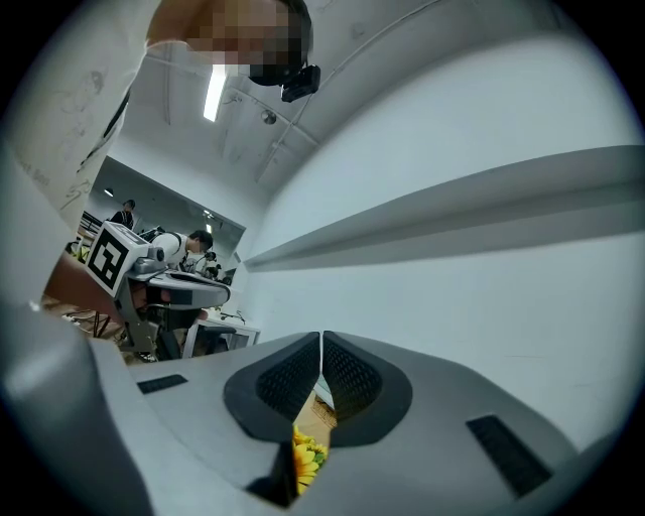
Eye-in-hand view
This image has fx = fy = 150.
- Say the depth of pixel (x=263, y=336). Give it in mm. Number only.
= 1148
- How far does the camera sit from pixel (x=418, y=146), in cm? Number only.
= 43.9
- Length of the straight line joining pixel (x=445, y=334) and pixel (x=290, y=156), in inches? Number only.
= 103.2
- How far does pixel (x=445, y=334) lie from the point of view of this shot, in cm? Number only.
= 31.8
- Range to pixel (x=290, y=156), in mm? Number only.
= 2114
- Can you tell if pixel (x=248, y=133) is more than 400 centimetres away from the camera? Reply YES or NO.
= NO
